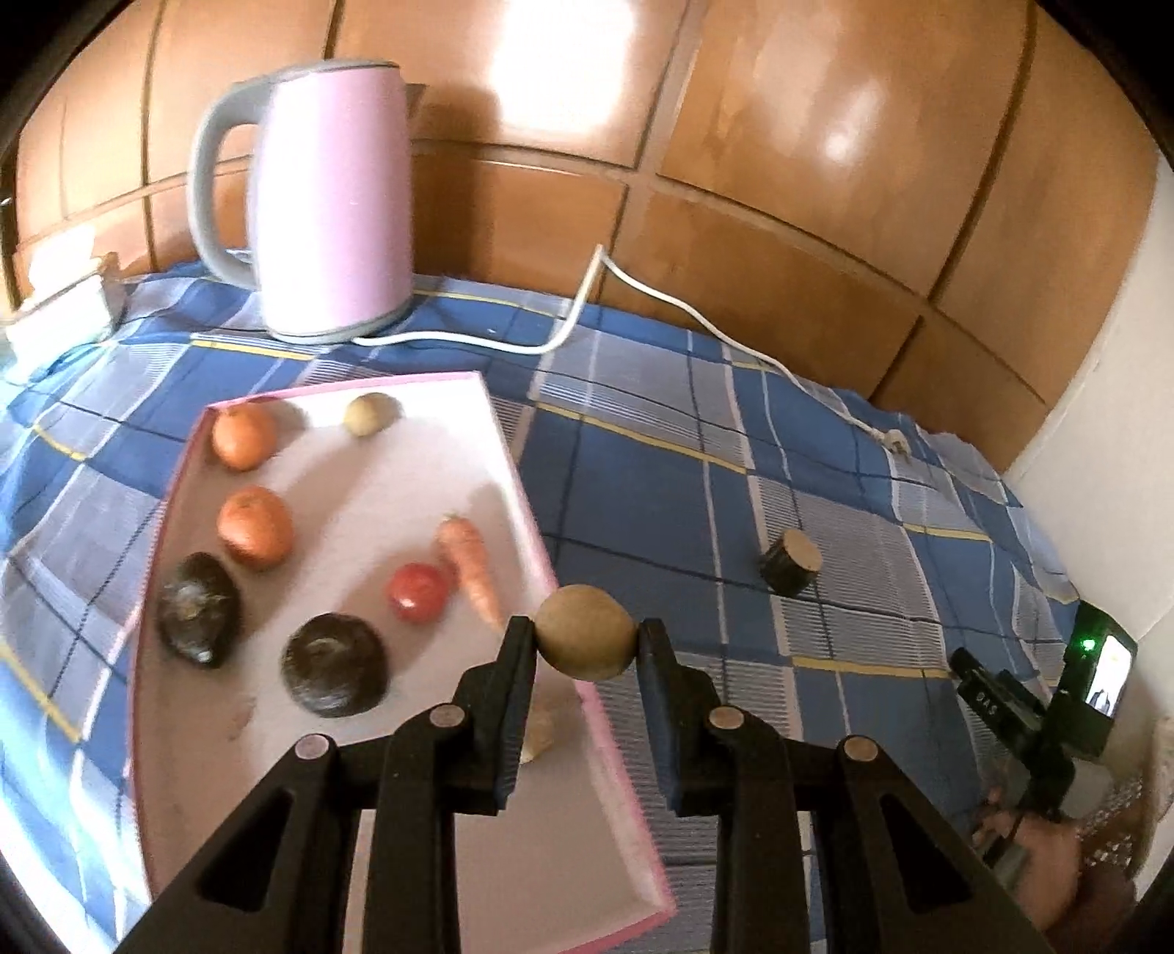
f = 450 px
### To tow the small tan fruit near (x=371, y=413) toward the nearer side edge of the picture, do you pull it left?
Yes

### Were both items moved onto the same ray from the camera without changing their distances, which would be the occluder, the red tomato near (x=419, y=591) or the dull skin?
The dull skin

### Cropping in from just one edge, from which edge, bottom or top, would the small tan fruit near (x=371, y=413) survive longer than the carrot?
Bottom

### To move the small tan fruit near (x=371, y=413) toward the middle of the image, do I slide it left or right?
Right

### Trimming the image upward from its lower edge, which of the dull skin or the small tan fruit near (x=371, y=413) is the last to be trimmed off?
The small tan fruit

